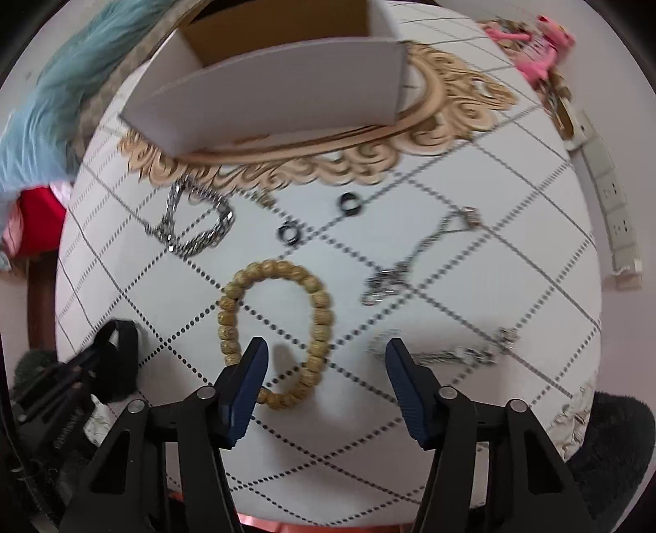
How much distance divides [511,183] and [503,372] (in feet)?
0.406

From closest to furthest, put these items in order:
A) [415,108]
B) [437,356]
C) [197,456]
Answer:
[197,456]
[437,356]
[415,108]

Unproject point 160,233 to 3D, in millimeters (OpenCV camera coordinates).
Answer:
(-124, -33, 157)

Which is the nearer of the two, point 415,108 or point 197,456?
point 197,456

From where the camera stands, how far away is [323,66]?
0.315 ft

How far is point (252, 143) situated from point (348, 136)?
68 mm

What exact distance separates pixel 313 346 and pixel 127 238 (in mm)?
178

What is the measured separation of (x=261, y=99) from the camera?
0.119 m

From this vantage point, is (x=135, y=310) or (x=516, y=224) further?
(x=135, y=310)

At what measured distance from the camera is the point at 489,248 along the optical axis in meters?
0.128

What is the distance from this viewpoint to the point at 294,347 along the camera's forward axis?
13.5 cm

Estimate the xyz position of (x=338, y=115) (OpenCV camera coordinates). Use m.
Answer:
(0.008, -0.105, 0.138)

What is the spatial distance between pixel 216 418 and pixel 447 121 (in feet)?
0.696

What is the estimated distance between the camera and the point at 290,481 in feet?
0.407

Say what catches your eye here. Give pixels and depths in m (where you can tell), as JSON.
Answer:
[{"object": "beaded bracelet", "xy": [276, 328]}, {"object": "box", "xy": [278, 94], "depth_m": 0.116}]

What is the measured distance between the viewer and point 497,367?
0.388 feet

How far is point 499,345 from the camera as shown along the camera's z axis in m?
0.120

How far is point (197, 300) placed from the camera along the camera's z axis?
0.146m
